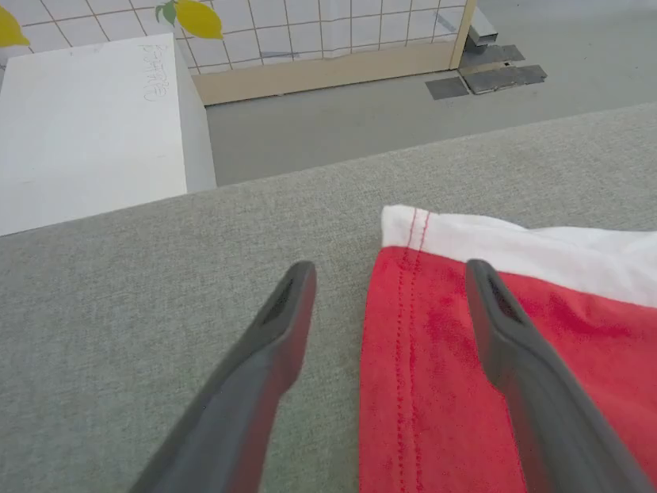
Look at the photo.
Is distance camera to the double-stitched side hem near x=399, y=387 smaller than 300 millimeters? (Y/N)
Y
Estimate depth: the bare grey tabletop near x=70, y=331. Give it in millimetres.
153 millimeters
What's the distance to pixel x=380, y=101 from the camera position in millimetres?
688 millimeters
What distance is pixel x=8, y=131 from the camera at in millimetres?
495 millimeters
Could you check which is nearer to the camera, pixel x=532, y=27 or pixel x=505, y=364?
Pixel x=505, y=364
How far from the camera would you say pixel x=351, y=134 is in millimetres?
661 millimeters
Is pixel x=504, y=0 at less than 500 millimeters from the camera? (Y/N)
N
